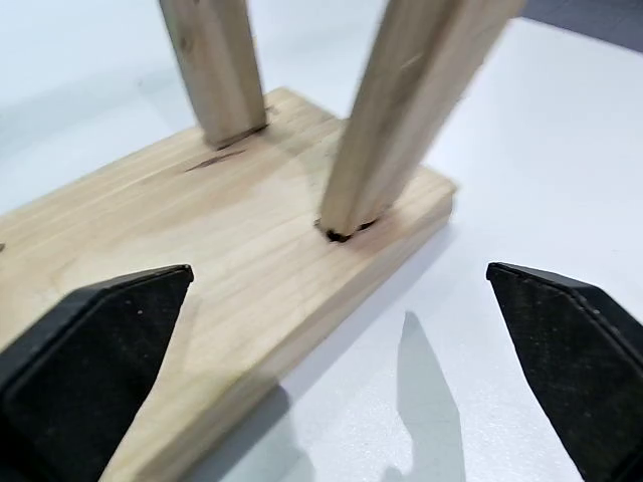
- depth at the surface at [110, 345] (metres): 0.064
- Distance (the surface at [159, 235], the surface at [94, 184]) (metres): 0.058
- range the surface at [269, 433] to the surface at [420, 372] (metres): 0.064
